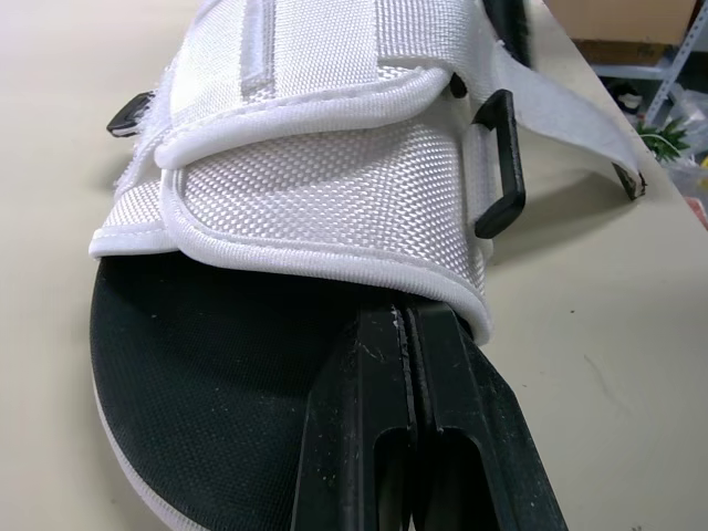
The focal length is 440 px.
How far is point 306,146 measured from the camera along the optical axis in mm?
89

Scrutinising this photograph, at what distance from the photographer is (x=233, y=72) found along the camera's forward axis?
94mm

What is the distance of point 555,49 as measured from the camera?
244 millimetres

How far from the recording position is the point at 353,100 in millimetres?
86

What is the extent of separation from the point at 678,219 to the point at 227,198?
0.162 meters

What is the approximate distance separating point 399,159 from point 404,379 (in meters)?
0.048

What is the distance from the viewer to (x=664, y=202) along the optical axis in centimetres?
16.4

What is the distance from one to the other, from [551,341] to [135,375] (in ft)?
0.353

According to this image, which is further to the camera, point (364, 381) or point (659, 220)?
point (659, 220)

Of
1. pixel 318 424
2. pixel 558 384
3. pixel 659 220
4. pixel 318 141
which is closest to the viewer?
pixel 318 424

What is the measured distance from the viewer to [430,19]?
95 mm

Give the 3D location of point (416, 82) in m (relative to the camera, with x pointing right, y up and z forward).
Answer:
(0.012, 0.038, 0.089)

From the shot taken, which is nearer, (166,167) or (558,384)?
(166,167)

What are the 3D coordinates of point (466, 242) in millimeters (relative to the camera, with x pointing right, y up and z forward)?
(24, 5, 96)

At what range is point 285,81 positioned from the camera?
89mm

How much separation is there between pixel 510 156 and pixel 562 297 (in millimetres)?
55

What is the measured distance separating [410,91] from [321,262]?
0.040m

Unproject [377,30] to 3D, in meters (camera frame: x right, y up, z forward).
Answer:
(0.005, 0.051, 0.093)

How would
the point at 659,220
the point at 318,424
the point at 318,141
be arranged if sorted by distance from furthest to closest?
the point at 659,220, the point at 318,141, the point at 318,424

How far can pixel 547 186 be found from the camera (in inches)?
6.57

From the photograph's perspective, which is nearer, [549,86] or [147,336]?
[147,336]

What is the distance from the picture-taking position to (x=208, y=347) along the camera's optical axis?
0.099m

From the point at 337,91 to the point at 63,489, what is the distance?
4.02 inches
